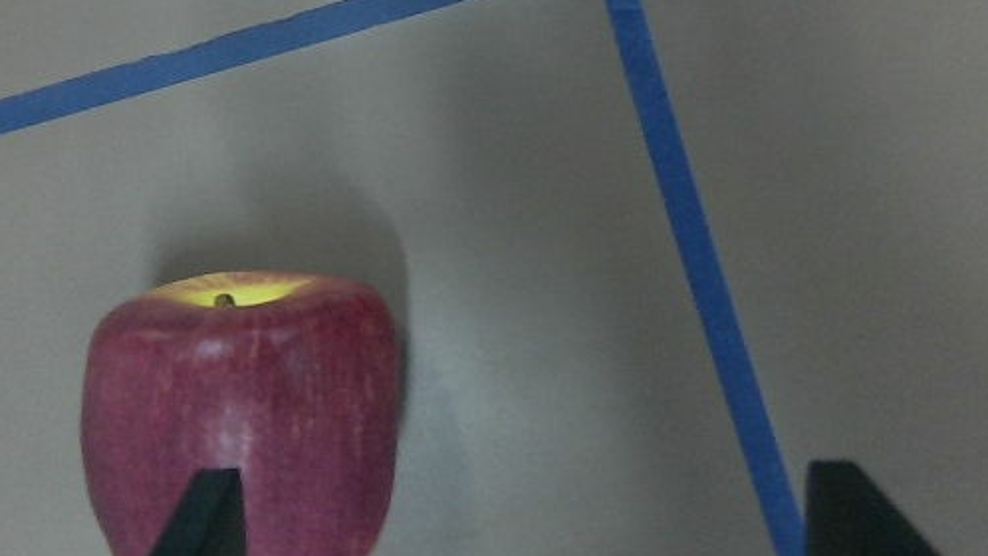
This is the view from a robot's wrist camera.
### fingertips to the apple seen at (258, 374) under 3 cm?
No.

